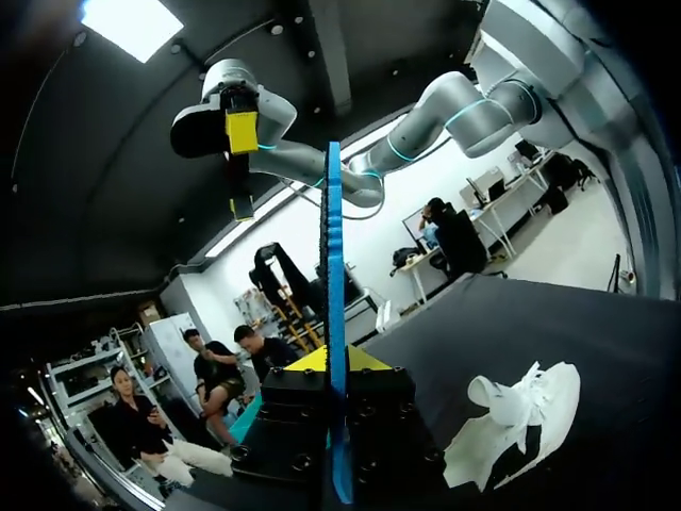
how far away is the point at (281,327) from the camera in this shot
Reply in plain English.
The distance from the camera to the point at (281,327) is 3.02m.

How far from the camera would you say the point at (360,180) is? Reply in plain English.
The point at (360,180) sits 0.63m from the camera.

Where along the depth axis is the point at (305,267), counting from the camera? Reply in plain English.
Along the camera's viewing axis, the point at (305,267) is 3.39m out.

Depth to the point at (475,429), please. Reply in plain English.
The camera sees the point at (475,429) at a depth of 0.17m.

